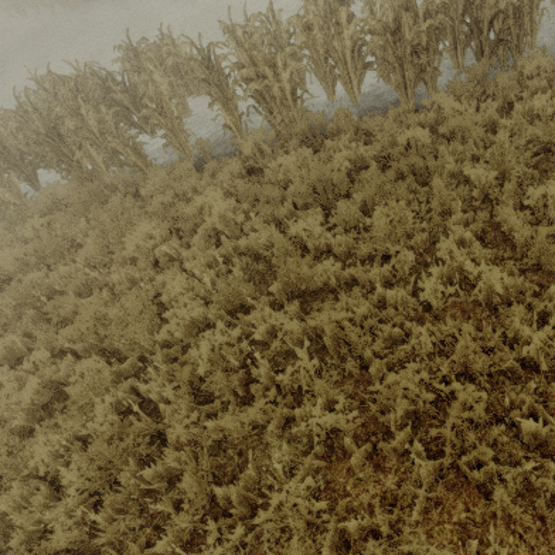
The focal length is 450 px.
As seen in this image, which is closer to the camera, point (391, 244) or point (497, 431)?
point (497, 431)

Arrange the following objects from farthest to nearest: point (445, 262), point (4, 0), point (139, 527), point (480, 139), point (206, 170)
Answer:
1. point (4, 0)
2. point (206, 170)
3. point (480, 139)
4. point (445, 262)
5. point (139, 527)

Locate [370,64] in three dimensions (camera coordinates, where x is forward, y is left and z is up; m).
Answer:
(8.52, -1.84, 4.21)

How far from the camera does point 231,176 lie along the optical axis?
7.87 metres

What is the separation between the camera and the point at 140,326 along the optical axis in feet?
20.0

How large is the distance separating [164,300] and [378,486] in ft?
12.8

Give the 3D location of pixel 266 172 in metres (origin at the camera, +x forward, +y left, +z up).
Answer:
(7.64, 0.15, 1.81)

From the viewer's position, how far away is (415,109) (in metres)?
7.63

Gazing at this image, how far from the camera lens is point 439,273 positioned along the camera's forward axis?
5031 millimetres

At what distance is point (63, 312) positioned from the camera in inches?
276

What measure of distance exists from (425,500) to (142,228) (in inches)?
222

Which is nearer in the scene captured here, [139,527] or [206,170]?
[139,527]

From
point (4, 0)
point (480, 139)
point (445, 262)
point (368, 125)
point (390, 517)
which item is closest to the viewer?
point (390, 517)

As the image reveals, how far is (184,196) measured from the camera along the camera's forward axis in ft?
27.3

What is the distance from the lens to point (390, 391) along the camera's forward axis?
4677 millimetres

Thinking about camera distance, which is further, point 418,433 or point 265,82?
point 265,82

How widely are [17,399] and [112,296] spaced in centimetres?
176

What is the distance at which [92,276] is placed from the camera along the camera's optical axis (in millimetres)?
7747

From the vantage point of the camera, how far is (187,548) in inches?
179

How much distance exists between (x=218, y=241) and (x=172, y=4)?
16690 millimetres

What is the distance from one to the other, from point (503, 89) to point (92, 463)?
7.40 m

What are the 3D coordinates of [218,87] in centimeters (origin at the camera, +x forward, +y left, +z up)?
(928, 118, 395)

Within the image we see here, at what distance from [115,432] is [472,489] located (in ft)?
11.5
